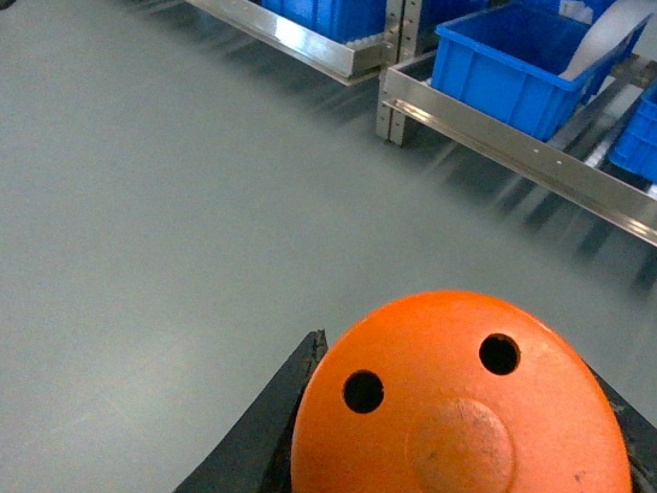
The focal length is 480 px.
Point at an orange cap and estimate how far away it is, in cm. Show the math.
Position in the image: (460, 397)
Opposite edges: (305, 391), (602, 391)
Size in the image = 602 - 305 = 297 px
Physical size: about 4.3 cm
Distance = focal length * physical size / size in the image = 480 * 4.3 / 297 = 6.9 cm
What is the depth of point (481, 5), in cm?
190.2
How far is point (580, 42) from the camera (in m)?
1.428
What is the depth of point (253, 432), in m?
0.069
